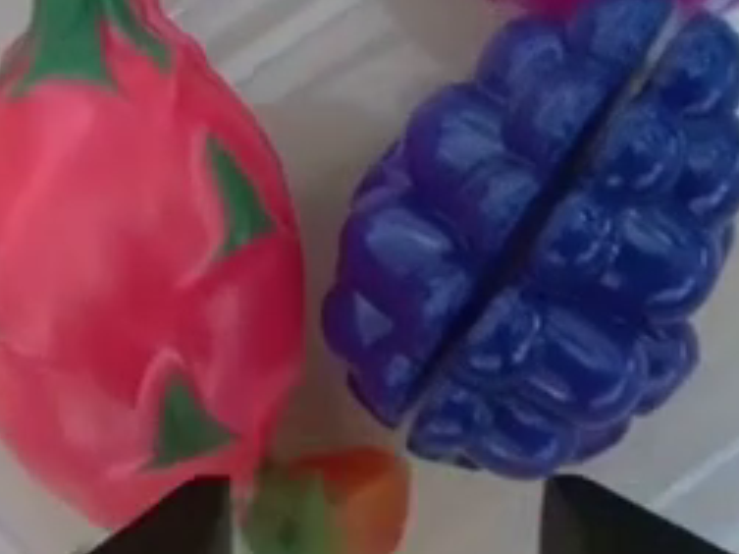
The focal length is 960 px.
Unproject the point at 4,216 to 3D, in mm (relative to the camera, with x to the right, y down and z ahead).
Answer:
(-41, -7, 106)

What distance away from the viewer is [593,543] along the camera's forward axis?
0.09 metres

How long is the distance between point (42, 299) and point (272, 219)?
0.03 m

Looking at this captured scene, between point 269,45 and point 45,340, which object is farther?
point 269,45

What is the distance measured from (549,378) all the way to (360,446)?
0.05m

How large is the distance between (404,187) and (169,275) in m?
0.03

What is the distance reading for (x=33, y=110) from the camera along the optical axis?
0.348 feet

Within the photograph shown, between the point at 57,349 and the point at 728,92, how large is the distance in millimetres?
82

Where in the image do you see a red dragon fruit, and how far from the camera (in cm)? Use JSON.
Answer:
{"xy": [119, 263], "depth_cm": 10.5}

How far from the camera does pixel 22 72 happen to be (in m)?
0.11

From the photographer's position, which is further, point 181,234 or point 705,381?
point 705,381

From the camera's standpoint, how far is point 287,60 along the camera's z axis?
6.00 inches

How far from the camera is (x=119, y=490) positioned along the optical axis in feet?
0.38

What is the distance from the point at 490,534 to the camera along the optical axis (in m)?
0.17

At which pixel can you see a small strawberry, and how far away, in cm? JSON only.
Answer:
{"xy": [331, 523], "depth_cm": 14.5}

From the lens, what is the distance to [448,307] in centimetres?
11.2

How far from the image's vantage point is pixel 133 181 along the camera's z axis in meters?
0.10

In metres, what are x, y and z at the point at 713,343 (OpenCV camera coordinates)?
(0.058, 0.012, 0.166)
